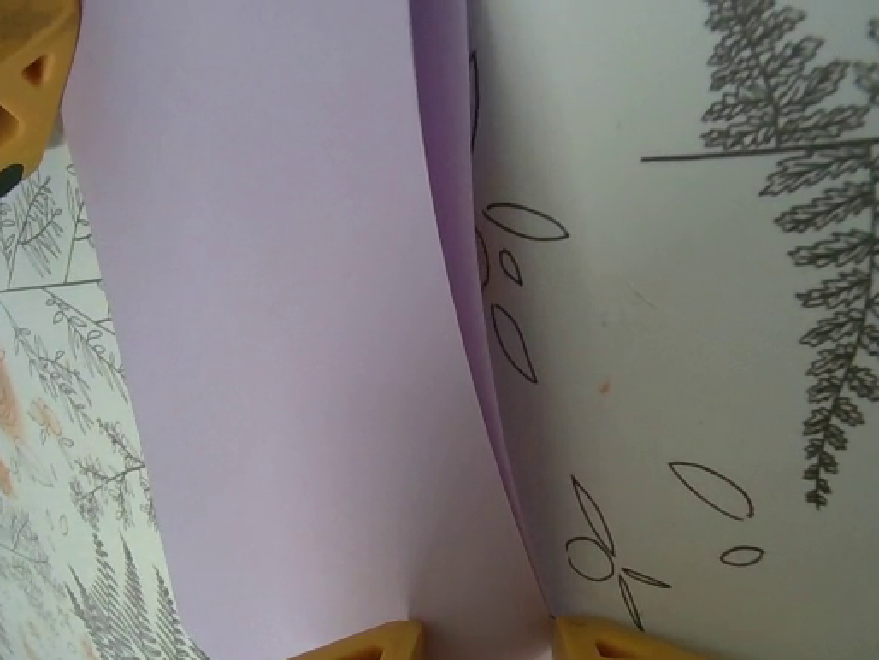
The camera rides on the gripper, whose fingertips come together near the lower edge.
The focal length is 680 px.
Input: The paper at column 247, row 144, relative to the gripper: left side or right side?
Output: left
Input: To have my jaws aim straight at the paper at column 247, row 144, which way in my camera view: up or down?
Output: up
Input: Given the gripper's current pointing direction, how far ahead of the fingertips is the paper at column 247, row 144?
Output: roughly 3.4 cm
